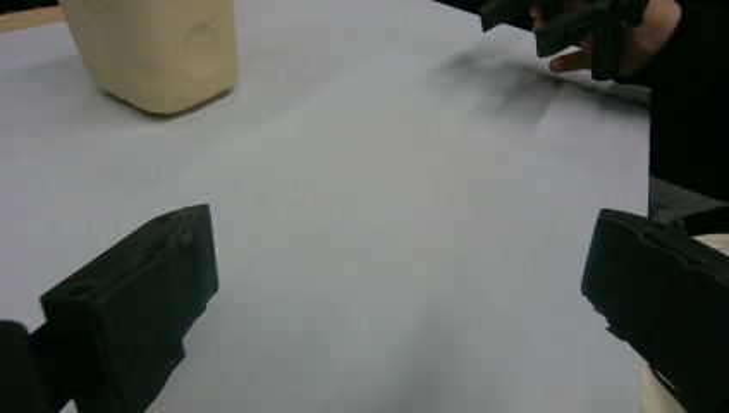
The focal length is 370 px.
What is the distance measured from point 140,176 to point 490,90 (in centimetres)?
31.3

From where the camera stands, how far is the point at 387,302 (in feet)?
0.590

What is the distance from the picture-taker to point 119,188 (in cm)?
20.6

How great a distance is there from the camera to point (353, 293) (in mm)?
181

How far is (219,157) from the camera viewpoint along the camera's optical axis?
23.6 cm

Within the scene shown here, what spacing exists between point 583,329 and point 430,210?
10.1cm

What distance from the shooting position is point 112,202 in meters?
0.198

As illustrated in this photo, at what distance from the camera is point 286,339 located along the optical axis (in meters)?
0.159

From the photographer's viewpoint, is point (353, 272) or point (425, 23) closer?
point (353, 272)

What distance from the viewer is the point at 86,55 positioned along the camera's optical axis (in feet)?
0.800

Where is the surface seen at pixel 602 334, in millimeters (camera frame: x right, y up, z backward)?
(119, -64, -185)

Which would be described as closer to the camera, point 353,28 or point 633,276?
point 633,276

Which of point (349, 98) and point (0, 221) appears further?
point (349, 98)

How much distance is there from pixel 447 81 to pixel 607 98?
0.183 m

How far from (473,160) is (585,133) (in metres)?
0.135

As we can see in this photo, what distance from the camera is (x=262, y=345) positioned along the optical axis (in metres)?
0.156

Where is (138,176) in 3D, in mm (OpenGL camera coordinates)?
(-131, 18, -214)

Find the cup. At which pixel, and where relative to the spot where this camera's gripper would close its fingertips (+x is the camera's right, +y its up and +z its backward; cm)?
[153, 52], offset (-13.5, 9.9, -10.7)
